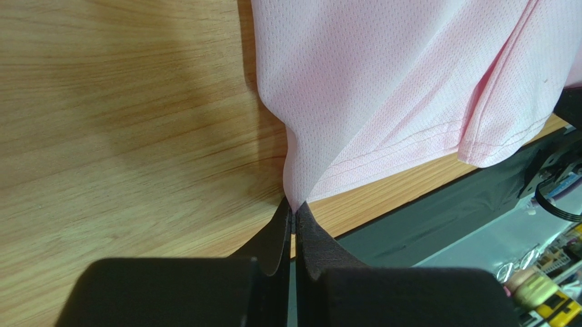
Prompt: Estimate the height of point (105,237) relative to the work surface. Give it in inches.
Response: Measured up from the work surface, point (105,237) is at 0.0 in.

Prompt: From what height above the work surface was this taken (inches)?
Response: The lens's height over the work surface is 3.6 in.

